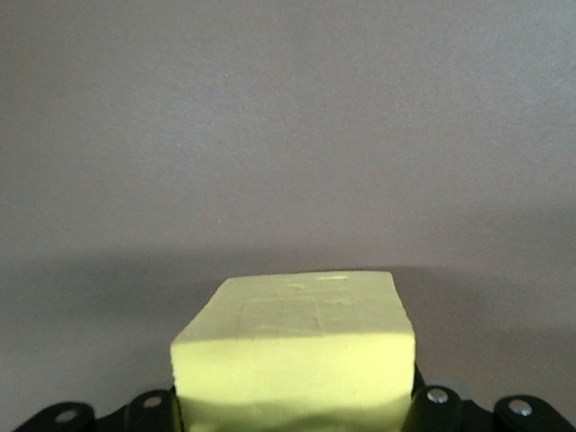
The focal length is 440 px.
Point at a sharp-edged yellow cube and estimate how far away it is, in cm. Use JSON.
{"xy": [294, 365], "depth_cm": 10.8}
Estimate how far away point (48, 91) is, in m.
0.213
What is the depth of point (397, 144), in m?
0.194
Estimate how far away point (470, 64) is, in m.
0.188
